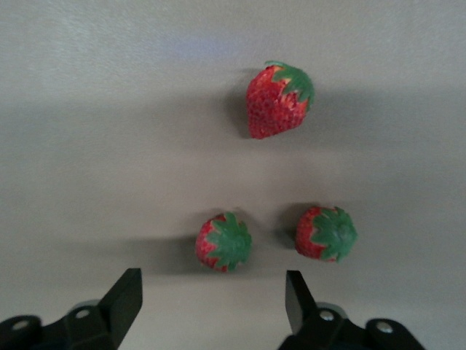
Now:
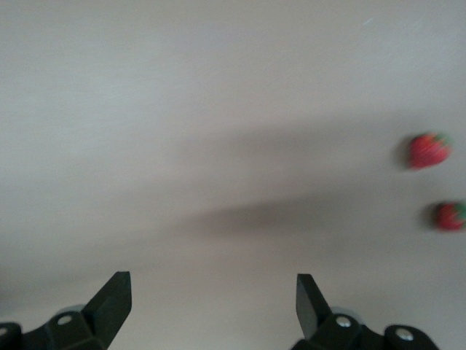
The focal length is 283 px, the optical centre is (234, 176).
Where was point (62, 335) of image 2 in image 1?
on the gripper
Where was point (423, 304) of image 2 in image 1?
out of view
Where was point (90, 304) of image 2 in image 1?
on the gripper
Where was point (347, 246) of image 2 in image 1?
[141, 261]
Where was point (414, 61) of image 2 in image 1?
out of view
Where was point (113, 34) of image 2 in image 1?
out of view
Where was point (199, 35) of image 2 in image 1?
out of view
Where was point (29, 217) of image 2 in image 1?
out of view
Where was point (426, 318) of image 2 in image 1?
out of view
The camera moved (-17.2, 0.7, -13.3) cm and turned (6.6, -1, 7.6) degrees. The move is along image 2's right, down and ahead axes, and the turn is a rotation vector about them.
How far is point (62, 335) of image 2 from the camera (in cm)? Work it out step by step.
In image 1: it moves with the camera, so can't triangulate
Depth ≈ 9.7 cm
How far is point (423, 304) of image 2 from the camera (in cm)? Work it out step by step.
In image 1: out of view, so can't triangulate
Depth ≈ 32.9 cm
